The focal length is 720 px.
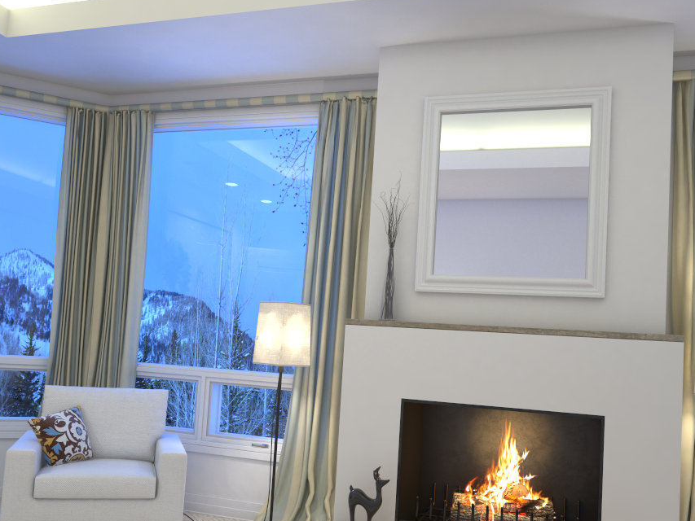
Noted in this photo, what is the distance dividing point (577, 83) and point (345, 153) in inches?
50.1

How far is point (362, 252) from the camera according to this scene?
3.88 meters

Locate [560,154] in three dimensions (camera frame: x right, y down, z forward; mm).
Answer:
(959, -478, 3301)

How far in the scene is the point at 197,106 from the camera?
14.1 feet

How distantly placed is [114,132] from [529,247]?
266 cm

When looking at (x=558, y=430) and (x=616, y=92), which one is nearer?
(x=616, y=92)

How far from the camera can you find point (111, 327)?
434 centimetres

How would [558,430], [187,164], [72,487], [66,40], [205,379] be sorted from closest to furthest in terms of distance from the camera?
[72,487] → [558,430] → [66,40] → [205,379] → [187,164]

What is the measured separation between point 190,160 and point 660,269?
275 cm

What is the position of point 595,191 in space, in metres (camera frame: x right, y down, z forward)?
(1.09, -0.30, 3.21)

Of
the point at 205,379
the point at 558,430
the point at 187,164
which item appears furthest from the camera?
the point at 187,164

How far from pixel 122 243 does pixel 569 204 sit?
2.63 meters

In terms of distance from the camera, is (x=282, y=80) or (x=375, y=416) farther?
(x=282, y=80)

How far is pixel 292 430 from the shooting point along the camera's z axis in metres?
3.86

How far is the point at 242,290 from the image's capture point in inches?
167

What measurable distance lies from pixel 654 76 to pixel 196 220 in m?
2.61

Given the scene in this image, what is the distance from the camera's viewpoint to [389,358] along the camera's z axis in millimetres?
3331

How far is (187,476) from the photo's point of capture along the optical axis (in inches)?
162

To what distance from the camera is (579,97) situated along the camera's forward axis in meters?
3.29

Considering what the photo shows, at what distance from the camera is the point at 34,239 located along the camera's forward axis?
14.4 feet

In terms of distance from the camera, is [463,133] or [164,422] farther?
[164,422]

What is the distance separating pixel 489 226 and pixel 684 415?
123cm

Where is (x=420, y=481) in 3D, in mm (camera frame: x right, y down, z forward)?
(372, 1135, 3665)
